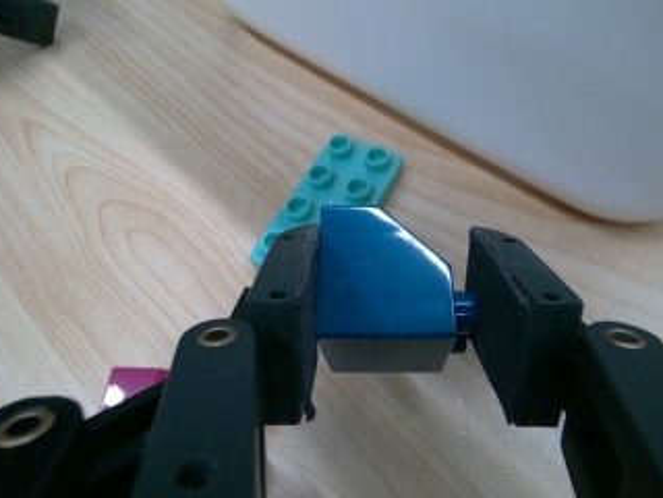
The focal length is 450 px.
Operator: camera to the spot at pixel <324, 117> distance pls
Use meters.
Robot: Roughly 0.203 meters
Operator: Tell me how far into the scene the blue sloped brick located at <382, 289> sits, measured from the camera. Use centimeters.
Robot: Roughly 9.5 centimeters
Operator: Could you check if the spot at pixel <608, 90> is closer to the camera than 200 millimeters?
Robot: Yes
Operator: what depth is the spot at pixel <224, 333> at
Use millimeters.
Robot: Roughly 73 millimeters
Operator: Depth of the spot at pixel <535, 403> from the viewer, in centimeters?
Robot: Roughly 7.6 centimeters
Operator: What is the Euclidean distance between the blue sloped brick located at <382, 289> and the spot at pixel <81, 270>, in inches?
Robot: Roughly 5.4 inches
